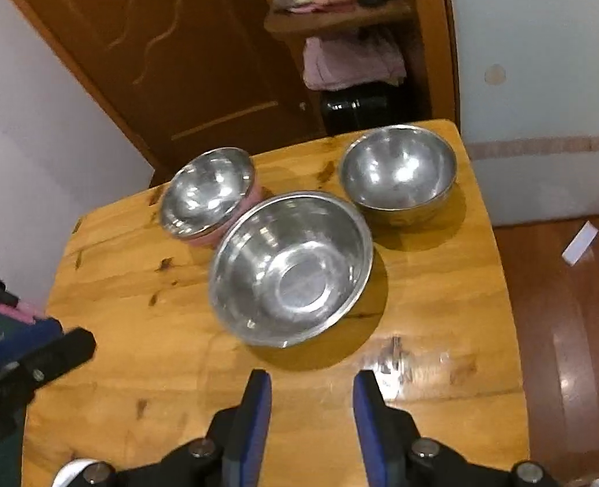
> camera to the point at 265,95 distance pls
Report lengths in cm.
137.7cm
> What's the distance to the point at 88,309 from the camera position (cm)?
44.6cm
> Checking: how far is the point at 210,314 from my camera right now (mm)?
362mm
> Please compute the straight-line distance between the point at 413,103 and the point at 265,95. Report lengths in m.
0.699m
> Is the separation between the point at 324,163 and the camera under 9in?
No
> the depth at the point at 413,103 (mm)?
892mm
